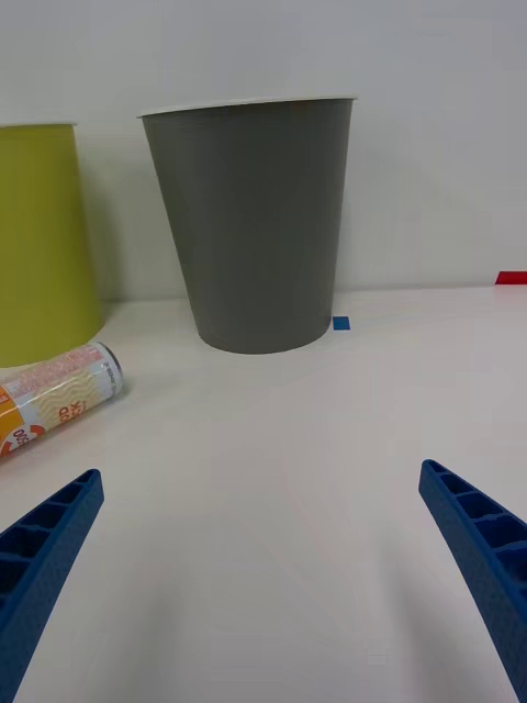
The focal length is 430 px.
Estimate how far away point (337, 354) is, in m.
0.439
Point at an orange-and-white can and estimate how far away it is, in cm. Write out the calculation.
Position in the image: (35, 401)
Edges: (35, 364), (65, 422)
Span in pixels = √((65 - 35)² + (422 - 364)²) = 65 px
Physical span ≈ 5.2 cm
Distance from the camera = focal length · physical span / span in pixels = 430 · 5.2 / 65 = 34.4 cm
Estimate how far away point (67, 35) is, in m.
0.473
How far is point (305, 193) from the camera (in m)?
0.373
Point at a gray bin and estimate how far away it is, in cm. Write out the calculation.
Position in the image: (255, 215)
Edges: (246, 104), (263, 352)
Span in pixels = √((263 - 246)² + (352 - 104)²) = 249 px
Physical span ≈ 22.6 cm
Distance from the camera = focal length · physical span / span in pixels = 430 · 22.6 / 249 = 39.0 cm
